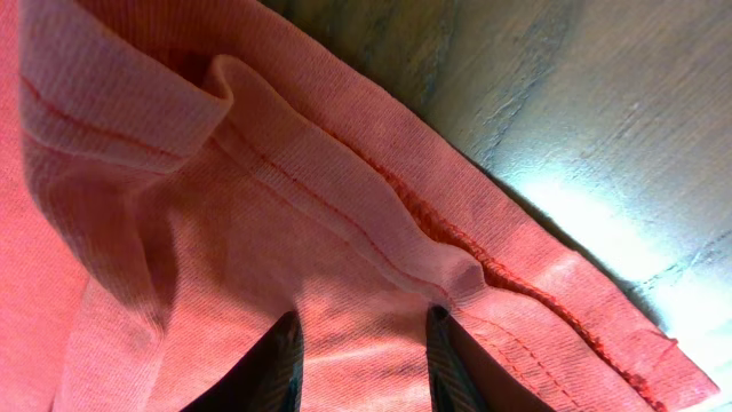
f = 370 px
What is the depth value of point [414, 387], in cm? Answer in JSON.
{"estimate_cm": 10.0}

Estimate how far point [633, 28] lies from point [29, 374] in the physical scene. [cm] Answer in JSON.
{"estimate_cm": 18.1}

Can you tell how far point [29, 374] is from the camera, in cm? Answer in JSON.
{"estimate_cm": 11.6}

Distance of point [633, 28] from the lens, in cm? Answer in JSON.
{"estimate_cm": 6.3}

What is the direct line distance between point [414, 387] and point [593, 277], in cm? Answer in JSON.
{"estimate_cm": 5.3}

